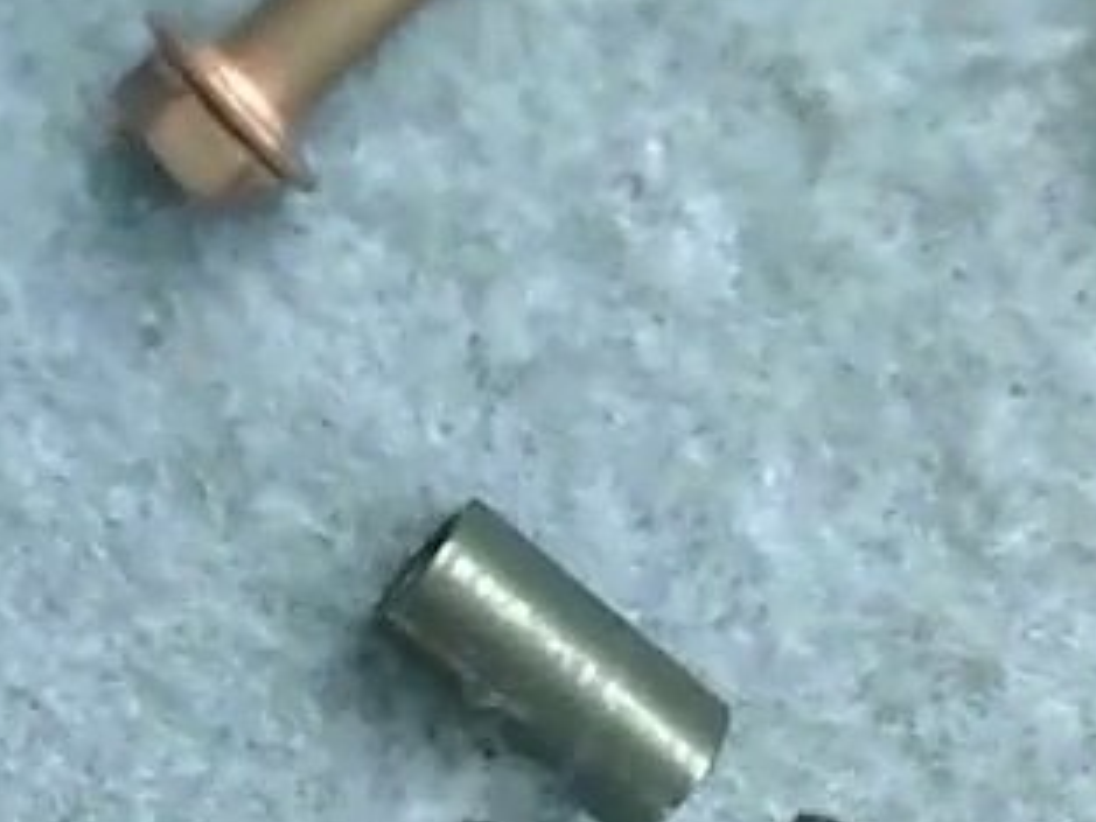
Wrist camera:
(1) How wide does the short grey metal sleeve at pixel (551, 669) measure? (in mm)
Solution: 16 millimetres
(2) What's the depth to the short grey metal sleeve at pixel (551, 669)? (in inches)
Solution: 5.8 inches
